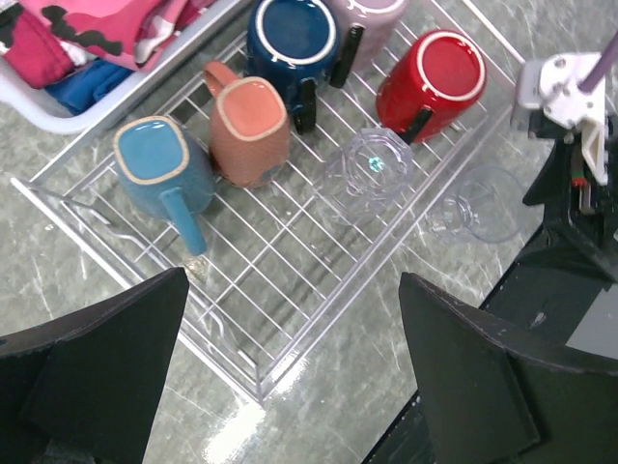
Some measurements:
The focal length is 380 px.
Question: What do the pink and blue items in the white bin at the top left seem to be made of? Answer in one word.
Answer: Fabric

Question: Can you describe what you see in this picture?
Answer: Several upside-down mugs and a clear cup sit in a wire rack on a grey patterned surface, with a bin of colourful fabric at the top left and robot grippers in view.

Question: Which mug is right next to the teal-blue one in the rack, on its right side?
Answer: The terracotta mug is next to it.

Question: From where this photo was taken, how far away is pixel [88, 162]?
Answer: It's 0.41 meters away.

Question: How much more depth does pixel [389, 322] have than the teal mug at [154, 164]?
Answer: Pixel [389, 322] is farther by 0.17 meters.

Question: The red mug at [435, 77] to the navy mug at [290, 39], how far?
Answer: Roughly 0.14 meters in a straight line.

